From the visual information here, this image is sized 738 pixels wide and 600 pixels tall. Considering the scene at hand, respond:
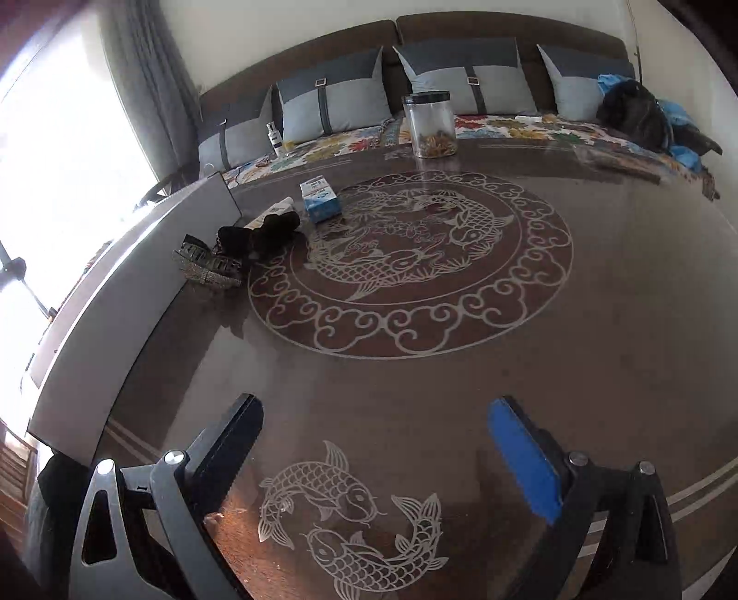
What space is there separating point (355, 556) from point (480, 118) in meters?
1.275

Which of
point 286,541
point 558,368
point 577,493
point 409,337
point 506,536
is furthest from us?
point 409,337

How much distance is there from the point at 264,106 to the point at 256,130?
0.518 feet

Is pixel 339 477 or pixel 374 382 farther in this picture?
pixel 374 382

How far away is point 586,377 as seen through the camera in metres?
0.143

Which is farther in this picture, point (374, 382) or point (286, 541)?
point (374, 382)

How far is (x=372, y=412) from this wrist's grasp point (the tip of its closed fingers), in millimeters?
47

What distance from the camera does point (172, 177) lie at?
124.0 centimetres

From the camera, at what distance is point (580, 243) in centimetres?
22.0

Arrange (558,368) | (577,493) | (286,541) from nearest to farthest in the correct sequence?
(577,493)
(286,541)
(558,368)

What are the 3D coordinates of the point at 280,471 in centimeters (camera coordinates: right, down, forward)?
(-5.9, 9.8, 15.5)

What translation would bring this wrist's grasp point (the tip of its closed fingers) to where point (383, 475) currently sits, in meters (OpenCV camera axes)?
(0.004, 0.052, 0.013)

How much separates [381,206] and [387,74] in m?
1.188

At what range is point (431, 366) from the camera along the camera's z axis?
0.182 meters

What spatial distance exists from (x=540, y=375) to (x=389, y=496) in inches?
4.58

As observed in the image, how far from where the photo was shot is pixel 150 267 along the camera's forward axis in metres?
0.292

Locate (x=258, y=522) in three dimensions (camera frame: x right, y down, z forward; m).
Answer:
(-0.072, 0.128, 0.132)

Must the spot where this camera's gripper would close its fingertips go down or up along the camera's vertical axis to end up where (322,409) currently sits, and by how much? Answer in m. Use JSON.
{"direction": "down", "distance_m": 0.025}

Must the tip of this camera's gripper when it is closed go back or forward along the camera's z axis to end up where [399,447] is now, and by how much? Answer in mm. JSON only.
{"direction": "forward", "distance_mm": 23}

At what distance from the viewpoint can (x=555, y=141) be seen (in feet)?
1.408

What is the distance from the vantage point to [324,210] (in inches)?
13.23

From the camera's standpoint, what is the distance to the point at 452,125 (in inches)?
15.71

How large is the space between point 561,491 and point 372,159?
0.565 meters

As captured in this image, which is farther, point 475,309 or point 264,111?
point 264,111

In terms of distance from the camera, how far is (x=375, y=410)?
0.560 ft

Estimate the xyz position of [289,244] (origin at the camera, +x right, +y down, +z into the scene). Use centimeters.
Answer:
(-10.5, -9.0, 33.4)

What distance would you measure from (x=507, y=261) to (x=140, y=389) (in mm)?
406
